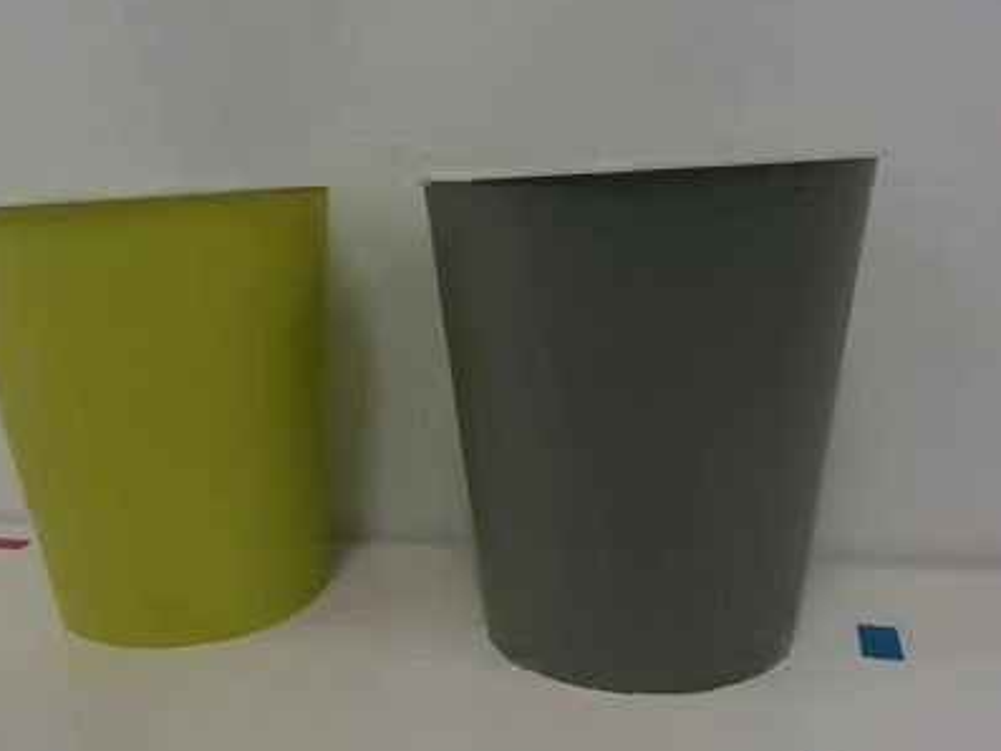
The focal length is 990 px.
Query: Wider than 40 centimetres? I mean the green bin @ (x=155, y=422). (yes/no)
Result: no
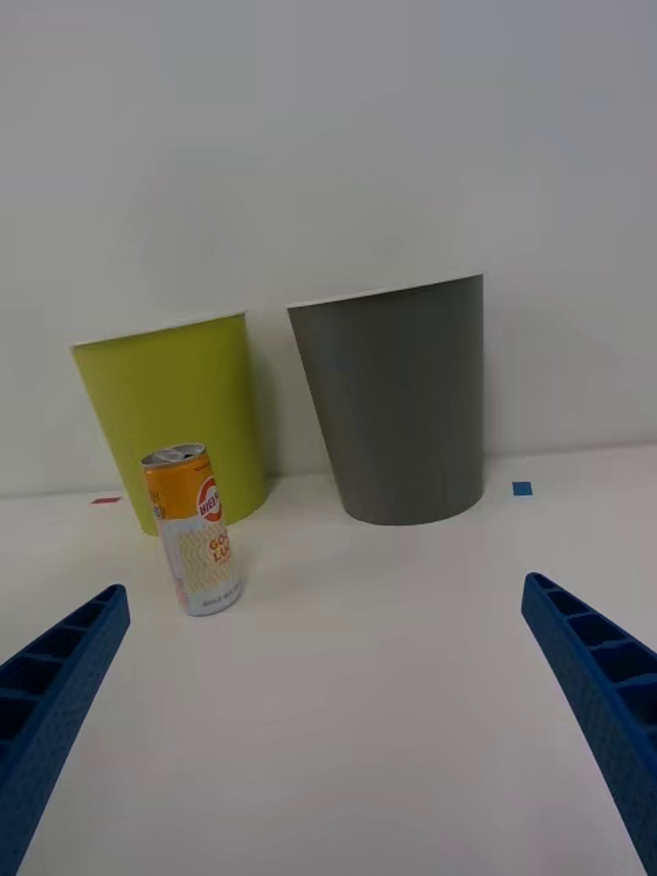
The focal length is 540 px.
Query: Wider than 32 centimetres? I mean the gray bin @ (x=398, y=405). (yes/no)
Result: no
